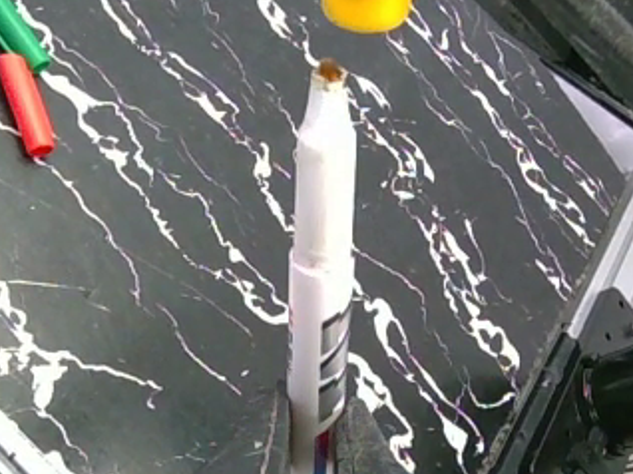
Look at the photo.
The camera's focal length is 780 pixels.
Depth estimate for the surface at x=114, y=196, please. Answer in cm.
Approximately 34.2 centimetres
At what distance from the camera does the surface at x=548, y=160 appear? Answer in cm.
Approximately 59.1 centimetres
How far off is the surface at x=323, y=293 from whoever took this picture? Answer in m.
Approximately 0.118 metres
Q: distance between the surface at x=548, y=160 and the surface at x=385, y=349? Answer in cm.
Approximately 25.8 centimetres
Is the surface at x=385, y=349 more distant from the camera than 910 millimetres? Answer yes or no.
No
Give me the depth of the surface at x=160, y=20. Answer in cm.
Approximately 40.2 centimetres
